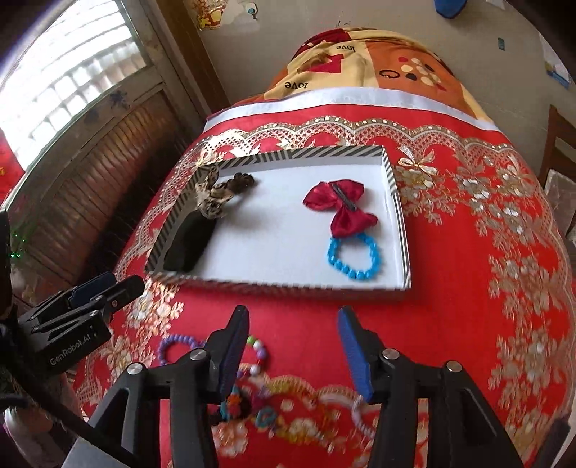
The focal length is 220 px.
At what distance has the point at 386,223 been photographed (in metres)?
0.25

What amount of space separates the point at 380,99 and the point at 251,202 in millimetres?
318

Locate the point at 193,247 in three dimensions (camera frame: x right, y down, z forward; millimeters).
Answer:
(-129, -10, 280)

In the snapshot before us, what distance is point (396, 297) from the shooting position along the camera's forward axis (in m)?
0.19

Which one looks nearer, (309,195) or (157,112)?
(309,195)

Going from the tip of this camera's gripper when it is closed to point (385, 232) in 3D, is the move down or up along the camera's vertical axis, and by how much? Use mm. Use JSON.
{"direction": "up", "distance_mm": 64}

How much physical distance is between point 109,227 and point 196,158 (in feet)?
0.95

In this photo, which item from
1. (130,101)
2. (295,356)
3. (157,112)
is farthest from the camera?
(157,112)

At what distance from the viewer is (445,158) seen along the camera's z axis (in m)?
0.28

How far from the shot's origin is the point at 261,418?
0.544 feet

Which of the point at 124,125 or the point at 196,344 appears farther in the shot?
the point at 124,125

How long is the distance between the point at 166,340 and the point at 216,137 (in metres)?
0.43

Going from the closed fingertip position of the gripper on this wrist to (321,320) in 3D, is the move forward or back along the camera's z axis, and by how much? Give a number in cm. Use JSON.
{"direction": "forward", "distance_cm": 8.5}

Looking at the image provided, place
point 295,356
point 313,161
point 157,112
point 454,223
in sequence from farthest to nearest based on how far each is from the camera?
point 157,112 → point 313,161 → point 454,223 → point 295,356

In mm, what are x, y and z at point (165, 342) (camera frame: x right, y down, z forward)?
(-157, 111, 234)

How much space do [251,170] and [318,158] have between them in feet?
0.39

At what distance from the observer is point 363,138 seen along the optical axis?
12.99 inches

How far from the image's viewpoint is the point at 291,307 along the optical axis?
0.751 feet

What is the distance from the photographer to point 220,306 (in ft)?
0.82

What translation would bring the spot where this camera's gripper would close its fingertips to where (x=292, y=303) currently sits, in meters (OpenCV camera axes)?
(0.002, 0.015, 0.102)

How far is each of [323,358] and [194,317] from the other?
0.16 metres

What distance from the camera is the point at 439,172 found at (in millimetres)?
276

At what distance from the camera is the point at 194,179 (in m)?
0.36

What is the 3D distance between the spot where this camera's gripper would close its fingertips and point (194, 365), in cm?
7.0

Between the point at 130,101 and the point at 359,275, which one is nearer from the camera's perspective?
the point at 359,275

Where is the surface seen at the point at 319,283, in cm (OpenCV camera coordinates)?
(3.2, 3.0, 23.4)

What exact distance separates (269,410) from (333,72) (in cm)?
59.7
